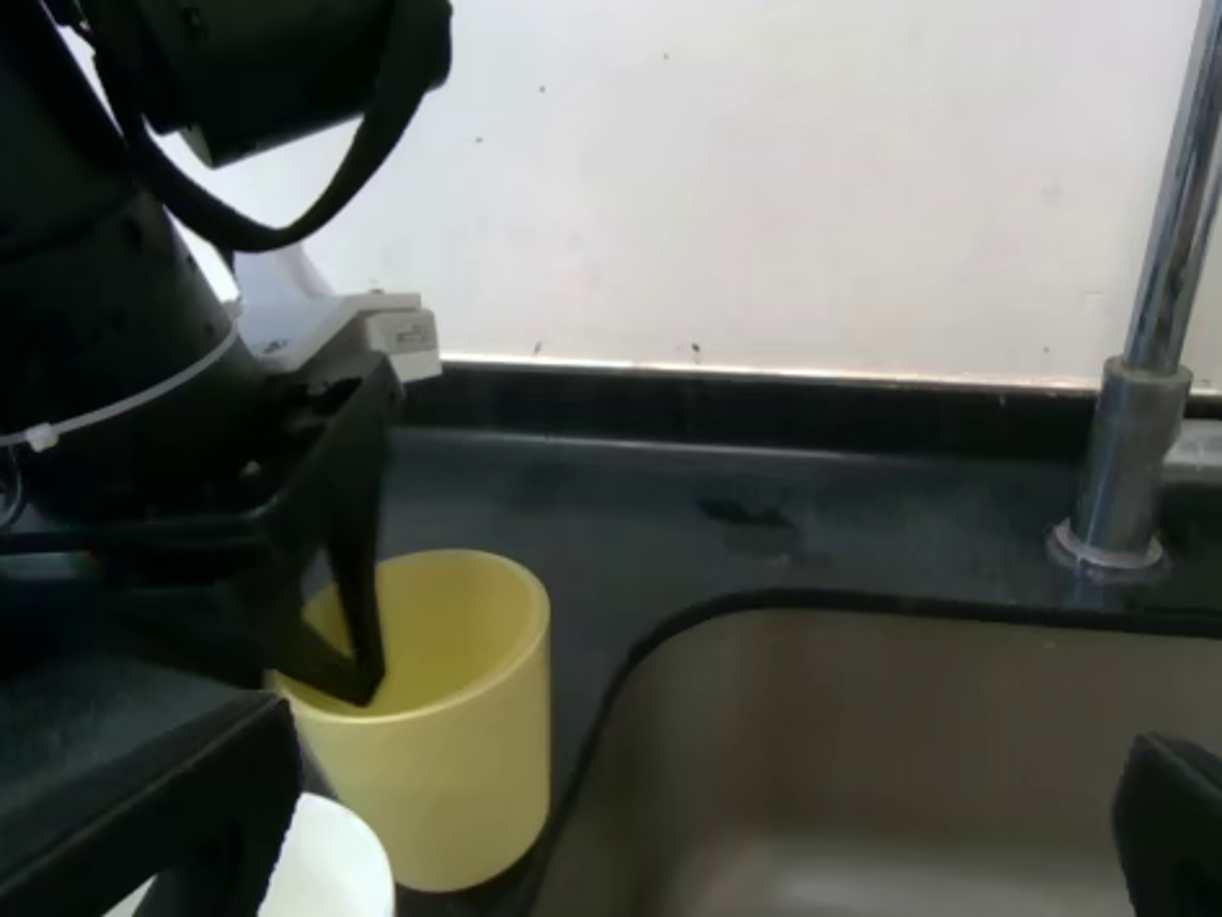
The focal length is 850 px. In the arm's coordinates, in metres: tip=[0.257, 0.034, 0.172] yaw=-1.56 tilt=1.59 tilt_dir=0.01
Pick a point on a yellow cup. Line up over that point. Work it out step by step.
Yellow cup: pixel (424, 711)
Spot straight below the gripper: below the image
Error right in the image ~ -0.077 m
Error up in the image ~ 0.090 m
Image right, in the arm's axes = (cos(yaw), sin(yaw)) = (cos(-1.56), sin(-1.56)) = (0.011, -1.000)
Image up, in the arm's axes = (-sin(yaw), cos(yaw)) = (1.000, 0.011)
Move = error right * image right + error up * image up = -0.077 * (0.011, -1.000) + 0.090 * (1.000, 0.011) = (0.089, 0.078) m
Target = tip + move = (0.257, 0.034) + (0.089, 0.078) = (0.346, 0.112) m
Distance to move = sqrt(0.089**2 + 0.078**2) = 0.118 m
Lined up to begin with (within 0.02 m)? 0.118 >= 0.02, so no
